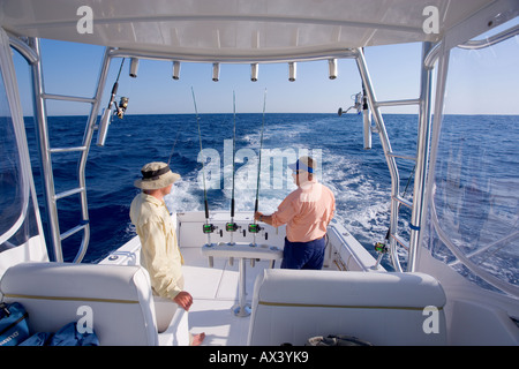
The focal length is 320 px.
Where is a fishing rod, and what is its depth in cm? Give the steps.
Location: (207, 225)
Endpoints: (192, 87), (210, 245)
Apparent size = sqrt((210 - 192)^2 + (245 - 87)^2) = 159 px
True size: about 144.9 cm
Depth = focal length * true size / apparent size = 320 * 144.9 / 159 = 291.6 cm
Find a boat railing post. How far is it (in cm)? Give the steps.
Location: (421, 158)
Endpoints: (412, 271), (430, 43)
Apparent size = sqrt((430 - 412)^2 + (271 - 43)^2) = 229 px
True size: about 176.8 cm
Depth = focal length * true size / apparent size = 320 * 176.8 / 229 = 247.1 cm
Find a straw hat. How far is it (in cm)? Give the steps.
Location: (156, 175)
Endpoints: (134, 182), (179, 174)
Apparent size = sqrt((179 - 134)^2 + (182 - 174)^2) = 46 px
True size: about 31.2 cm
Depth = focal length * true size / apparent size = 320 * 31.2 / 46 = 217.0 cm
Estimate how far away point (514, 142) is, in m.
1.750
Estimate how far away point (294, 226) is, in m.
2.665
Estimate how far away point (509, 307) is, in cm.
170.4
